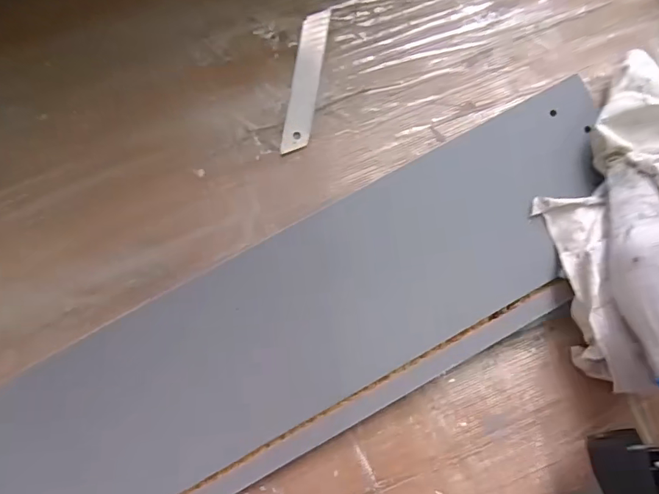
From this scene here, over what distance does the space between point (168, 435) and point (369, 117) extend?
0.286m

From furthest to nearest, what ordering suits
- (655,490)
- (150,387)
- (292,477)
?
1. (150,387)
2. (292,477)
3. (655,490)

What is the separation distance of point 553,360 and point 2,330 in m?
0.357

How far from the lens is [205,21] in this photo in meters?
0.317

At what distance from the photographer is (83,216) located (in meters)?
0.305

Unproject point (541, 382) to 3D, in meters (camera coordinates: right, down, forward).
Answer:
(0.141, 0.090, 0.307)

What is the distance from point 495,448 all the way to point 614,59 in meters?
0.278

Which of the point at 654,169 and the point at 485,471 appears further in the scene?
the point at 485,471

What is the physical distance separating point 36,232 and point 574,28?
385mm

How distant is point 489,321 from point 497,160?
0.218 metres

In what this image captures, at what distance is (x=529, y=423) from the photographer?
0.307m

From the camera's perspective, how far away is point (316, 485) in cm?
30.2

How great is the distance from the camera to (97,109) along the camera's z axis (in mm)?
303

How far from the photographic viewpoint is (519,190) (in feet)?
1.489

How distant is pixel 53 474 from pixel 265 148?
0.261 metres

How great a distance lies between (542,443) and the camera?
30.6cm

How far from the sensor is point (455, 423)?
1.011ft

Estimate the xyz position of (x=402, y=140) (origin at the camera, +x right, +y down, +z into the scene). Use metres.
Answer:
(0.050, -0.073, 0.317)

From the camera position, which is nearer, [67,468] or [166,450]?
[67,468]

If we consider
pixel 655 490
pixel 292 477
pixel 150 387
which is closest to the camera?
pixel 655 490

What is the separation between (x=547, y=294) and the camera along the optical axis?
29.8 centimetres

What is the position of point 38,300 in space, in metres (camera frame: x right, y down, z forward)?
(-0.186, 0.034, 0.306)
